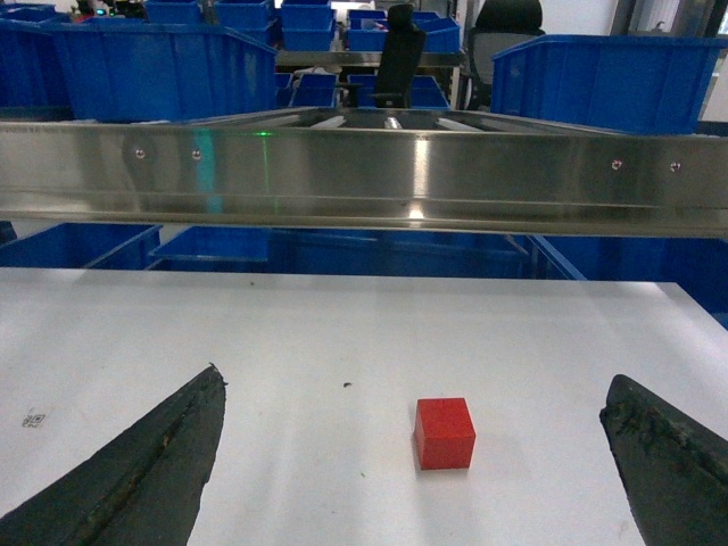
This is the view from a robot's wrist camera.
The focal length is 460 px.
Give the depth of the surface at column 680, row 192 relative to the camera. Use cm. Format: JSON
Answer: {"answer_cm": 46.6}
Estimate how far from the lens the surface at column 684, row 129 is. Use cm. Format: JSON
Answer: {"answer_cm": 89.3}
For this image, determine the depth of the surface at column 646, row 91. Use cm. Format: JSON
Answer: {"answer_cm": 86.9}
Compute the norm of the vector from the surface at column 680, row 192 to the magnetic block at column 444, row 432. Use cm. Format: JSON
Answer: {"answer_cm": 36.5}
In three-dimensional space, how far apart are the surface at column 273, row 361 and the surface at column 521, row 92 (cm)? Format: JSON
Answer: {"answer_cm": 90.1}
